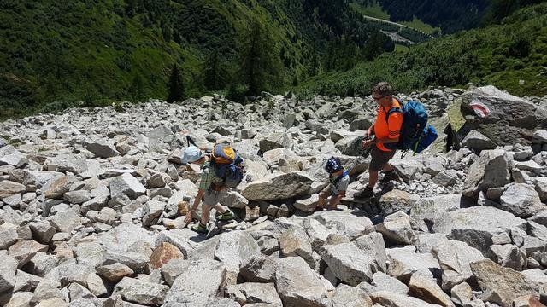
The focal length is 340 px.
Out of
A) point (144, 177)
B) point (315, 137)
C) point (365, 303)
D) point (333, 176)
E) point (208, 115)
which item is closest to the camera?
point (365, 303)

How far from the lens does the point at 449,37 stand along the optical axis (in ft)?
126

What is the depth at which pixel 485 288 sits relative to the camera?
14.3 ft

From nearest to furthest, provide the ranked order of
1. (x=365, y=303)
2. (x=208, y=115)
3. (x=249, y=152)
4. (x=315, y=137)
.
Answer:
(x=365, y=303)
(x=249, y=152)
(x=315, y=137)
(x=208, y=115)

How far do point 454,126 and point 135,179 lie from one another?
358 inches

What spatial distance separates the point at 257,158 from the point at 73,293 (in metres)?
7.09

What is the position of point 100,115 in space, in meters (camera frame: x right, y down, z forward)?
(-12.14, -2.67, 24.19)

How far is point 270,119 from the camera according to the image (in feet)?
67.9

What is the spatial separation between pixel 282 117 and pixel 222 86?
145 feet

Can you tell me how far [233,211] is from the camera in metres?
8.16

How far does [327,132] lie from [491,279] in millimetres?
10763

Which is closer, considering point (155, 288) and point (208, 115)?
point (155, 288)

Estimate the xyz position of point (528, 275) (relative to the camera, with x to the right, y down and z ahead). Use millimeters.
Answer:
(3449, 1647, 4660)

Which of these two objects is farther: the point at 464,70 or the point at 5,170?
the point at 464,70

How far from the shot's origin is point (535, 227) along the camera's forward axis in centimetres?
556

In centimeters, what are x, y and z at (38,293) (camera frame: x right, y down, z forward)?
(-347, 207, 509)

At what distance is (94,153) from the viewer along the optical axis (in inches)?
500

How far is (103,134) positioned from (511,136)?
16.2 metres

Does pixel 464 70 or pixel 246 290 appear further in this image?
pixel 464 70

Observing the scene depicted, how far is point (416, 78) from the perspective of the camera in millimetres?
25297

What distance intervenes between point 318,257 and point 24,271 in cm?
517

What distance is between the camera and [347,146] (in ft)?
36.0

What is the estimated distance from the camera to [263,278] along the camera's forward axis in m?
4.84
